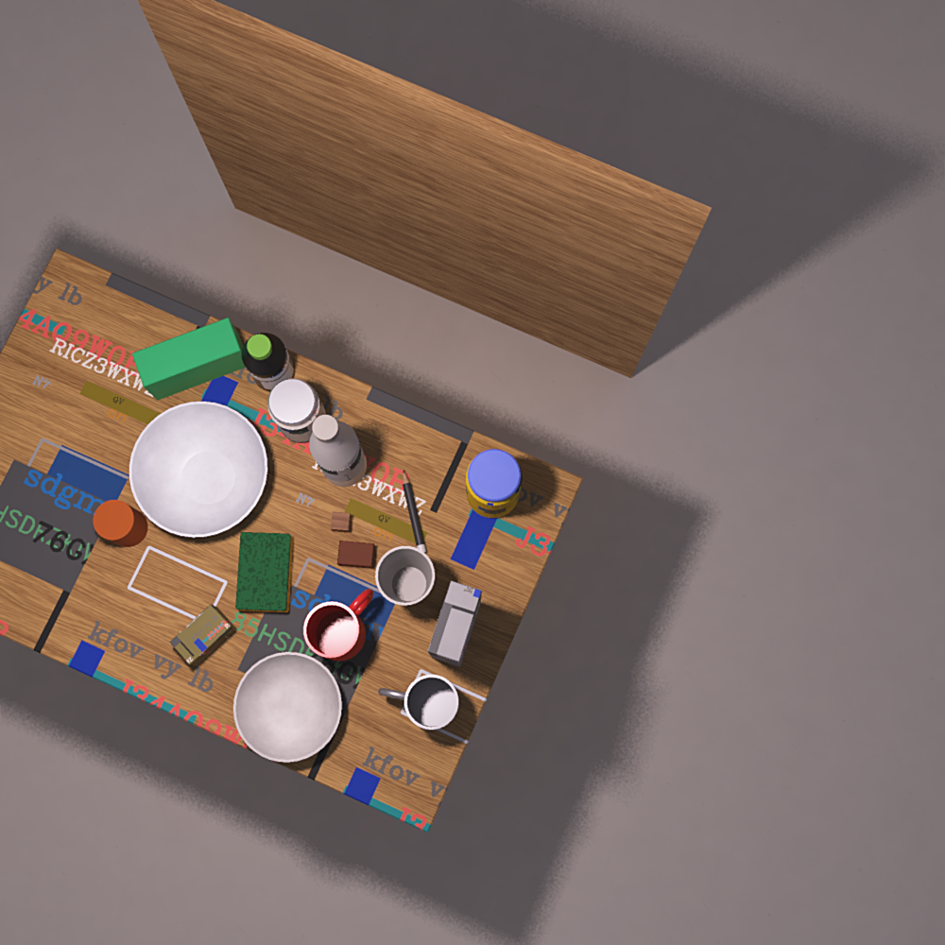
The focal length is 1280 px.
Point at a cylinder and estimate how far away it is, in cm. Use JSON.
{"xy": [120, 524], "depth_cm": 162.8}
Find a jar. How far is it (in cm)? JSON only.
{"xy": [493, 483], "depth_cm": 157.9}
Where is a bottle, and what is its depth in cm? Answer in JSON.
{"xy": [337, 451], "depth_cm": 154.7}
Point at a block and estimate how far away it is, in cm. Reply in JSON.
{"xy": [355, 554], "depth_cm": 167.2}
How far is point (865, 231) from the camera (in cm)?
242.5
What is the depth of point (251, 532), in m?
1.671
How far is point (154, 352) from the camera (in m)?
1.666
